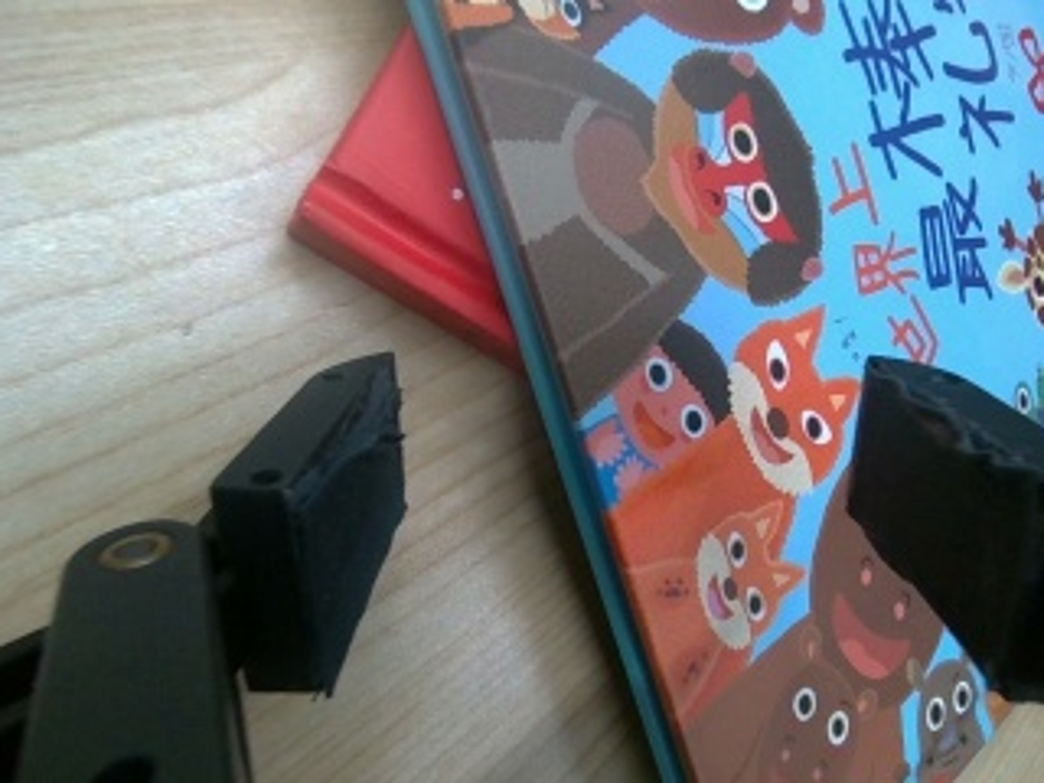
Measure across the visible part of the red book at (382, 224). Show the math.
Real size ≈ 2.3 cm
Edge pixels: (314, 248), (465, 197)
Apparent size = √((465 - 314)² + (248 - 197)²) = 159 px
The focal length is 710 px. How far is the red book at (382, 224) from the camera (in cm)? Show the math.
Distance = focal length · real size / apparent size = 710 · 2.3 / 159 = 10.3 cm
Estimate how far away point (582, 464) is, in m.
0.114
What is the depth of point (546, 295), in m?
0.110
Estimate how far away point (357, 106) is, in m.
0.109
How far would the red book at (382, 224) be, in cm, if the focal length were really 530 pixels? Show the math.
Distance = focal length · real size / apparent size = 530 · 2.3 / 159 = 7.7 cm
